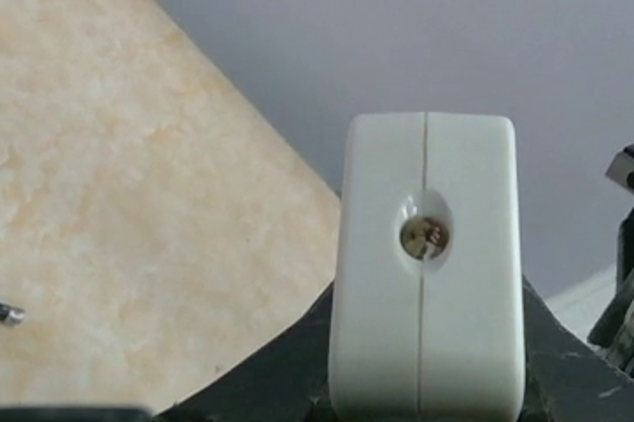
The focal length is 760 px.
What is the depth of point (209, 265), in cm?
61.5
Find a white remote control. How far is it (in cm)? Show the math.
Position in the image: (428, 268)
Endpoints: (330, 329), (522, 329)
Span in pixels = 522 - 330 = 192 px
True span ≈ 2.0 cm
Distance = focal length × true span / span in pixels = 760 × 2.0 / 192 = 7.9 cm
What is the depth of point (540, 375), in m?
0.09
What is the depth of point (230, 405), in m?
0.08
